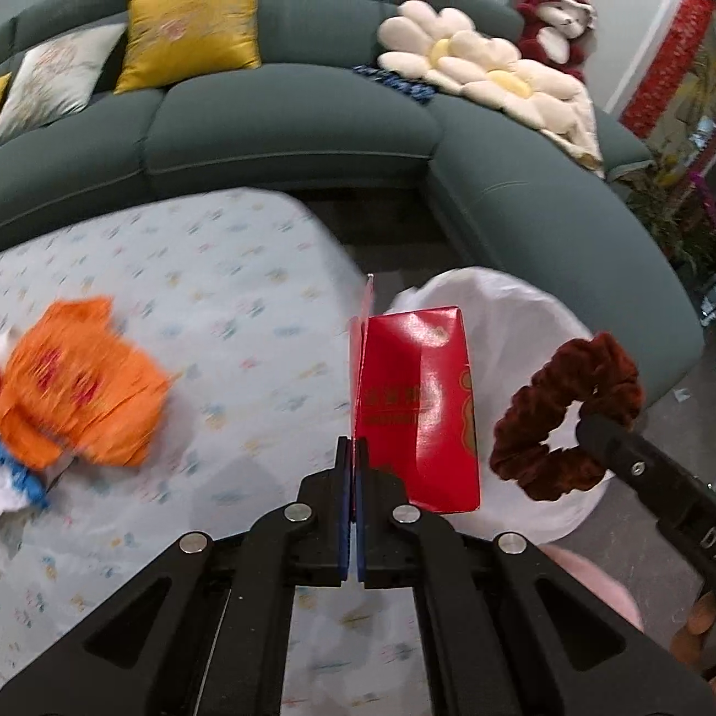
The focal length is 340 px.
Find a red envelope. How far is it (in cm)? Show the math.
Position in the image: (411, 381)
Endpoints: (352, 402), (471, 392)
Size in pixels = √((471 - 352)² + (402 - 392)²) = 119 px
Physical size ≈ 5.0 cm
Depth = focal length × physical size / size in pixels = 340 × 5.0 / 119 = 14.3 cm
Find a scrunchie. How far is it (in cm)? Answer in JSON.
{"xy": [595, 371], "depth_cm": 11.9}
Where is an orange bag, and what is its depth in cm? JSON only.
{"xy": [77, 389], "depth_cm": 16.9}
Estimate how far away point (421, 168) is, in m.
0.75
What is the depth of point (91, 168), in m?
0.47
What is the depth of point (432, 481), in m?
0.12
